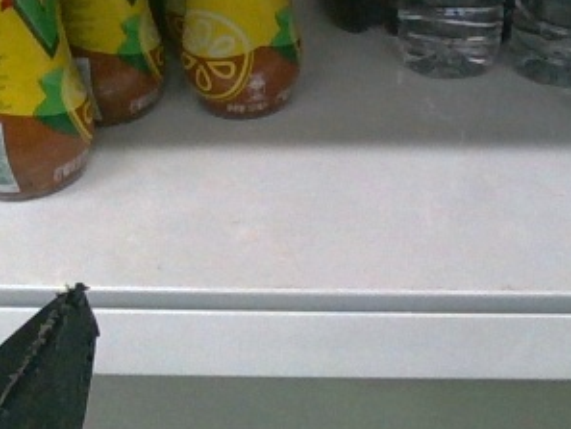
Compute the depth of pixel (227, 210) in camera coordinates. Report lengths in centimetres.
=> The depth is 36.4 cm.
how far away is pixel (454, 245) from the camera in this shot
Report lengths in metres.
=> Somewhere near 0.336 m.
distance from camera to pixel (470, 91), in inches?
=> 18.0 in or so.
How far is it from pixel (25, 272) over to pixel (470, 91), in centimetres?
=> Somewhere around 27.0 cm.
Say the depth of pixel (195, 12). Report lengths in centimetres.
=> It's about 40.0 cm away.
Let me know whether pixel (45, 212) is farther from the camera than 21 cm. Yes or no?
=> yes
